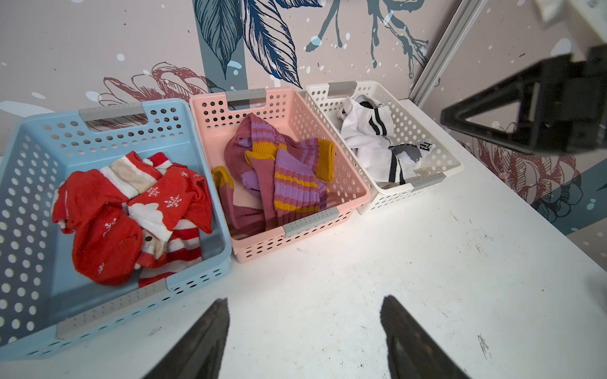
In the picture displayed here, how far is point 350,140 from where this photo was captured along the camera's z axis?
1.327 ft

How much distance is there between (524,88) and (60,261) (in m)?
0.524

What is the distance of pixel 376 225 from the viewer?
1.257ft

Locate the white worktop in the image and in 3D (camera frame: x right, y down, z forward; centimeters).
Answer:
(393, 262), at (14.8, 11.7, 34.5)

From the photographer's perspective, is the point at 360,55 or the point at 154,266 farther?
the point at 360,55

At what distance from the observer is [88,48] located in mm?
336

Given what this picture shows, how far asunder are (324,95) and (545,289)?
0.527 metres

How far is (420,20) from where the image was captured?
0.579m

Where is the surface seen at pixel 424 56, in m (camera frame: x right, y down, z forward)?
(0.387, -0.382, 0.672)

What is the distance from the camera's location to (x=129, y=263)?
0.254m

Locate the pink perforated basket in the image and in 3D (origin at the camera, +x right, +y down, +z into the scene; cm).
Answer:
[296, 104], at (-1.3, -16.3, 45.9)

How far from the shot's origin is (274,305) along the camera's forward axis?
0.282 metres

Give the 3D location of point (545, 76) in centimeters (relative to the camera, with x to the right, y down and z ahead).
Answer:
(18.2, -7.6, 15.9)

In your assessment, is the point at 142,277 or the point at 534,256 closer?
the point at 142,277

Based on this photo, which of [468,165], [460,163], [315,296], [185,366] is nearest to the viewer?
[185,366]

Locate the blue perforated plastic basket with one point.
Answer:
(32, 164)

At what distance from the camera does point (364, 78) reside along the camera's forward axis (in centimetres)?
62.5

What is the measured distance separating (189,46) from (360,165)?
371 millimetres

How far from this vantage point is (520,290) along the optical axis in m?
0.349

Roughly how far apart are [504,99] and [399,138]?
12.12 inches
